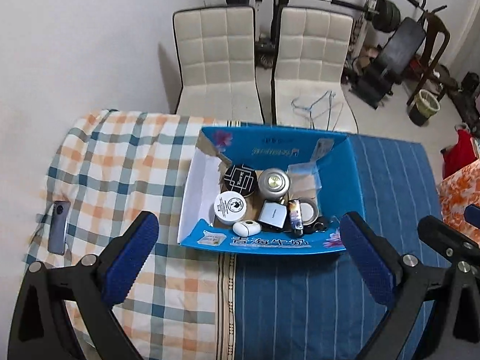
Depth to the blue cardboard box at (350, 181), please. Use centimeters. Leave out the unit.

41.3

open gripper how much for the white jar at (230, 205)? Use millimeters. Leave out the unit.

66

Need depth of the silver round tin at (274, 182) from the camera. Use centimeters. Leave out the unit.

45.7

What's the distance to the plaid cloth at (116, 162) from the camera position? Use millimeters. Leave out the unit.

513

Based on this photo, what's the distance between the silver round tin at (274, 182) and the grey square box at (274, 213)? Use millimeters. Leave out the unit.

64

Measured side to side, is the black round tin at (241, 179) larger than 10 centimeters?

No.

